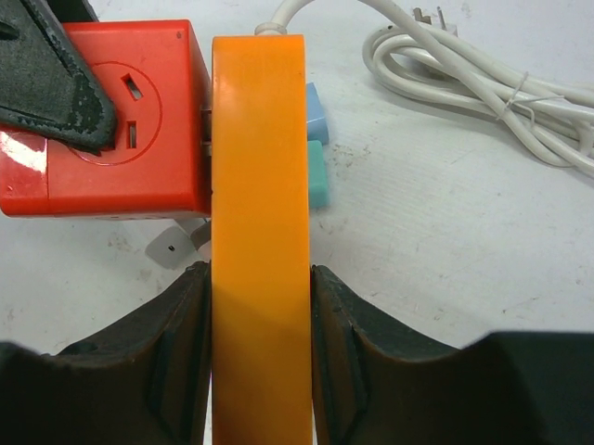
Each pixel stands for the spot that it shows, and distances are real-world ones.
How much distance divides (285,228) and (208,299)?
0.109 feet

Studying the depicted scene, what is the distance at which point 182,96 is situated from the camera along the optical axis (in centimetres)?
12.1

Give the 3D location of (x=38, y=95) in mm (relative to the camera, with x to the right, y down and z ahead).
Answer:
(-73, -36, 108)

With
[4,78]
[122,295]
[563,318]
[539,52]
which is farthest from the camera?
[539,52]

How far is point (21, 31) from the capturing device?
0.106m

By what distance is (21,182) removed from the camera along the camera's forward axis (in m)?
0.114

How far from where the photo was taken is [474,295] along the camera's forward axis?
0.246 m

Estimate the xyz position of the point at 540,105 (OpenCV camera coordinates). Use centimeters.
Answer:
(16.1, -7.8, 27.7)

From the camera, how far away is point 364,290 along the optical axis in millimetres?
254

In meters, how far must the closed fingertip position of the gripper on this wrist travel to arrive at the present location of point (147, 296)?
0.153

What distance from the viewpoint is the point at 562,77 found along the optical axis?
30.0 cm

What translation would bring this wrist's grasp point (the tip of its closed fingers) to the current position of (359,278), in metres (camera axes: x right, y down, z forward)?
(0.053, 0.017, 0.109)

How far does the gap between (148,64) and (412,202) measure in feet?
0.658

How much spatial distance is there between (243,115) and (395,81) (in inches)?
8.34

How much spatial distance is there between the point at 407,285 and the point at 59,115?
0.209 metres

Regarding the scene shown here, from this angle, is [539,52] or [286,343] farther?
[539,52]

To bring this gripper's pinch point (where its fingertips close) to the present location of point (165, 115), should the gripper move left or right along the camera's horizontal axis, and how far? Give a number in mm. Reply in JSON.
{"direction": "left", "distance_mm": 26}

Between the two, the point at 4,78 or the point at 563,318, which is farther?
the point at 563,318

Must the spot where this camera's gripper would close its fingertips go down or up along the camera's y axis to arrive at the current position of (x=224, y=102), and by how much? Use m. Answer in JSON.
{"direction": "up", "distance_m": 0.057}

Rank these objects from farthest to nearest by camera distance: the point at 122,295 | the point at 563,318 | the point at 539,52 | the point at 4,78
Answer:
1. the point at 539,52
2. the point at 122,295
3. the point at 563,318
4. the point at 4,78

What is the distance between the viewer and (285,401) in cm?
12.1

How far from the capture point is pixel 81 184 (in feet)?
0.381

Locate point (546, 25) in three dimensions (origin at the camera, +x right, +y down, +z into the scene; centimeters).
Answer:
(19.1, -15.2, 32.1)

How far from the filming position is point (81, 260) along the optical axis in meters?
0.286

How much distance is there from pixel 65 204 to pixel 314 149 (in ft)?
0.590

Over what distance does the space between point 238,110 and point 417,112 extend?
209 mm

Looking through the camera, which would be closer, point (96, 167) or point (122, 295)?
point (96, 167)
